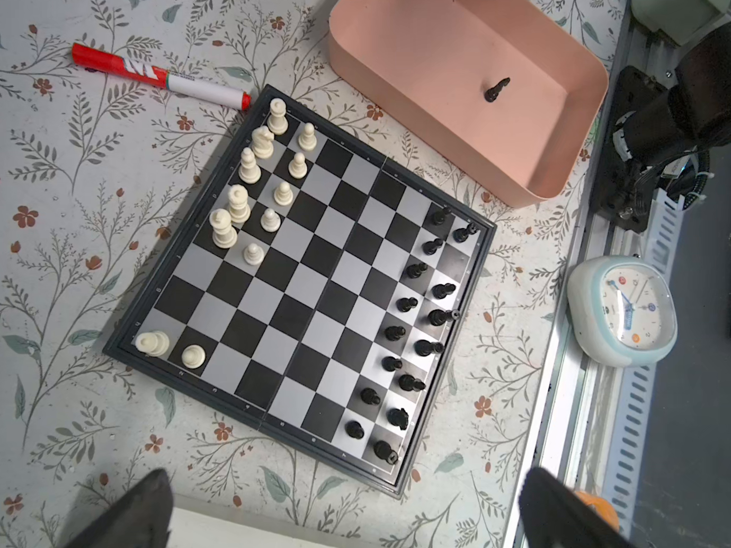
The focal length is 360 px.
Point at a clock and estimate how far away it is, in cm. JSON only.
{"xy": [618, 294], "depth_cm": 35.3}
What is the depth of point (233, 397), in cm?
27.1
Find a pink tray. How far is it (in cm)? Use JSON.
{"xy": [435, 32], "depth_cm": 39.5}
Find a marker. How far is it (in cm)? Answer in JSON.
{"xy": [92, 58], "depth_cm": 29.9}
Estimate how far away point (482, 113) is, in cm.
38.9
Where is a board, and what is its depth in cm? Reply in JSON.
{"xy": [287, 321], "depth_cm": 28.9}
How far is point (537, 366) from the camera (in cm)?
35.5
